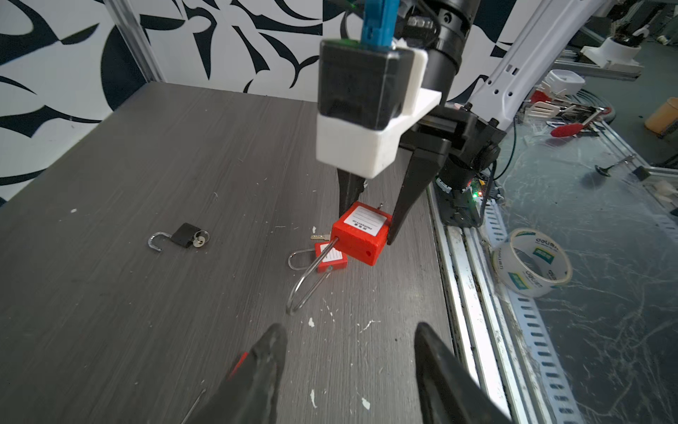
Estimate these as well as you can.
Along the tool axis, the red padlock near column 361, row 227 sits beyond the tool tip by 93 mm.
Along the tool axis, the tape roll sits beyond the tool tip by 247 mm.
